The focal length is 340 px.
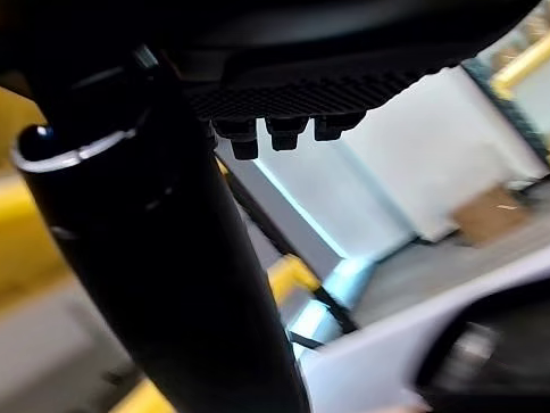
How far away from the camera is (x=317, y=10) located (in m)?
0.054

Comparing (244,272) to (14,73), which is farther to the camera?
(244,272)

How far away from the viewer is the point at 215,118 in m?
0.087

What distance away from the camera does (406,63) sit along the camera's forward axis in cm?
6.6

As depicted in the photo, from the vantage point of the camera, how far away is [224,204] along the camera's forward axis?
72 millimetres

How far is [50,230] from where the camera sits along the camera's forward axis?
0.205ft

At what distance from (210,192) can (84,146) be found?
0.023 metres

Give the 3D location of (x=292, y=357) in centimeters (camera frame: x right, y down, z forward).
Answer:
(0.6, 4.9, 10.8)

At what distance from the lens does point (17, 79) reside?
0.174 feet

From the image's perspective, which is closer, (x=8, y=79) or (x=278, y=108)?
(x=8, y=79)

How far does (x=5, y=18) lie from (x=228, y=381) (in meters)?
0.083

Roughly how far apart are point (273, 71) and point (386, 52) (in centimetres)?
1.9

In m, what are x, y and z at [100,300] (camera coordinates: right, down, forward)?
(-0.037, 0.020, 0.069)

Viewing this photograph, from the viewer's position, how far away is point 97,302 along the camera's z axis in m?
0.070

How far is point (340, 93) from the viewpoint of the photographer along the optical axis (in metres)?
0.076

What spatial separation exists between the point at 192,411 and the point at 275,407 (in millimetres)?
28

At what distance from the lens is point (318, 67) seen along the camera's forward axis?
2.55 inches

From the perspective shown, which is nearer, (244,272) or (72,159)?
(72,159)

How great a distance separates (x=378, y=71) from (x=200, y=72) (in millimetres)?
33

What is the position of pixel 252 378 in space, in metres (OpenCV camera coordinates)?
(-0.006, 0.045, 0.086)

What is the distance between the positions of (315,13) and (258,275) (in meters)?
0.054
